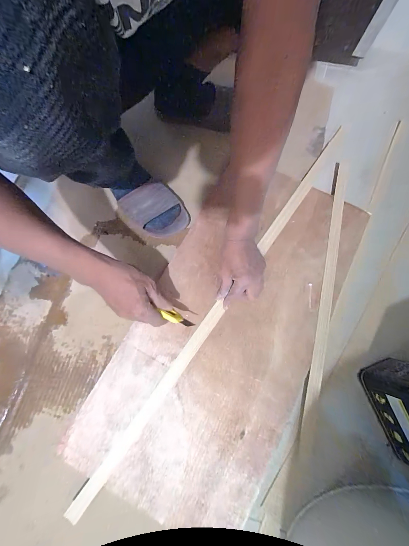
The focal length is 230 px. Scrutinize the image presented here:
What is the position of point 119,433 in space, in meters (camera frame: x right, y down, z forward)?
(-0.144, 0.271, 0.385)

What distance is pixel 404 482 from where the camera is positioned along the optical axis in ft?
1.19

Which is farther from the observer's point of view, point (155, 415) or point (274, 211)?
point (274, 211)

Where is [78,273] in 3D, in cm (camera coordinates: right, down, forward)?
(-17.0, 0.1, 30.6)

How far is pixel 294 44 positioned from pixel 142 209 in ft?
1.13

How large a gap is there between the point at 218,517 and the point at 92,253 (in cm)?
45.2

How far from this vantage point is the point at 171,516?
35.8 centimetres

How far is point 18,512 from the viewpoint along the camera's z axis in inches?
14.26

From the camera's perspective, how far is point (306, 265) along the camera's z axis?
478 millimetres

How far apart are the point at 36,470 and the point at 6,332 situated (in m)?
0.24

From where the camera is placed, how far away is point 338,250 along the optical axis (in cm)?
48.8

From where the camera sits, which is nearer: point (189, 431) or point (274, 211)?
point (189, 431)

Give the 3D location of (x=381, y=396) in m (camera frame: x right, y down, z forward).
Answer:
(0.303, 0.212, 0.389)

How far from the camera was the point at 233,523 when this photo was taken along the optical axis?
0.36m

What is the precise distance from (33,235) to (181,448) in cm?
39.6

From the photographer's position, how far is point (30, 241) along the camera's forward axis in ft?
0.88

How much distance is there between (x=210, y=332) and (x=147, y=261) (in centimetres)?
19.9

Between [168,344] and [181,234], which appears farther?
[181,234]

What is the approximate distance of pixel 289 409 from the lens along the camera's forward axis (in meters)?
0.40

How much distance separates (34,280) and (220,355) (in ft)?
1.34

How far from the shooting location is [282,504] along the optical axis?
1.245 ft
